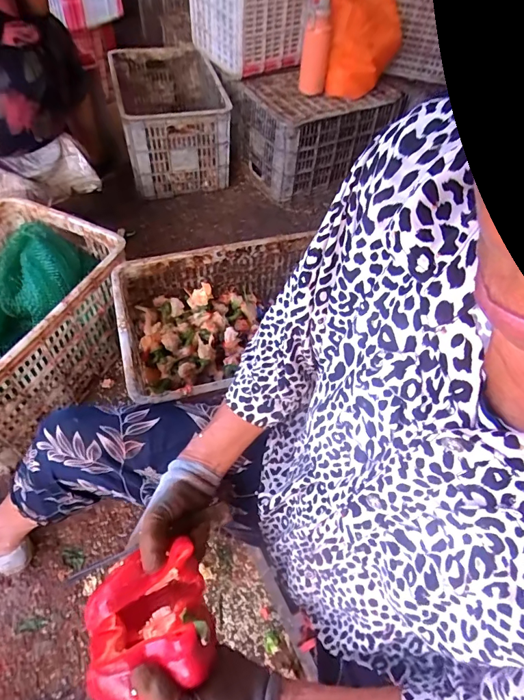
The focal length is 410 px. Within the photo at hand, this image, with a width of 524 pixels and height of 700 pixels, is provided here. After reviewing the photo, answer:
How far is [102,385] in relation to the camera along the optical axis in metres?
1.027

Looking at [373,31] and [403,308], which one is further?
[373,31]

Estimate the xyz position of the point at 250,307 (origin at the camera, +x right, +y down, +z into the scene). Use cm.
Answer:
(-2.8, -10.4, 101.2)

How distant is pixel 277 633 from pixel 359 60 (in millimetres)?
1571

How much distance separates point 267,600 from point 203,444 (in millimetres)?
460

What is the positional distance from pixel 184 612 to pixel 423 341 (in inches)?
13.13

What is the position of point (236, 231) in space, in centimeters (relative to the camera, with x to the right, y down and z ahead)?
(-9.0, -41.4, 142.4)

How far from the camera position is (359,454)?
318 mm

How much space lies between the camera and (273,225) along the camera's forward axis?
4.784 ft

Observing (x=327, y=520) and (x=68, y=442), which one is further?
(x=68, y=442)

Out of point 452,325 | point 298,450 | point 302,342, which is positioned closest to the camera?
point 452,325

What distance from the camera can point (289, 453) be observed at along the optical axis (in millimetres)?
517

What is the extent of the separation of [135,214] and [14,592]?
1.193 metres

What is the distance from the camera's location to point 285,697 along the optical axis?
356mm

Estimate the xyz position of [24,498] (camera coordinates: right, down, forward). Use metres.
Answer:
(-0.362, 0.226, 0.623)

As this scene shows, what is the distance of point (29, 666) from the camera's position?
69.1 cm

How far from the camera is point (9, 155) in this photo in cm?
100.7

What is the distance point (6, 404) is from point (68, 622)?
1.342 feet

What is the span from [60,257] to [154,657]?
83.4cm

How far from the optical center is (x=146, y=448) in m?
0.518

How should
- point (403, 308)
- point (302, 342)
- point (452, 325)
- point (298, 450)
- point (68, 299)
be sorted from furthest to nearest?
point (68, 299) > point (298, 450) > point (302, 342) > point (403, 308) > point (452, 325)

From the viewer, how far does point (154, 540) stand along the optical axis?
40.1cm
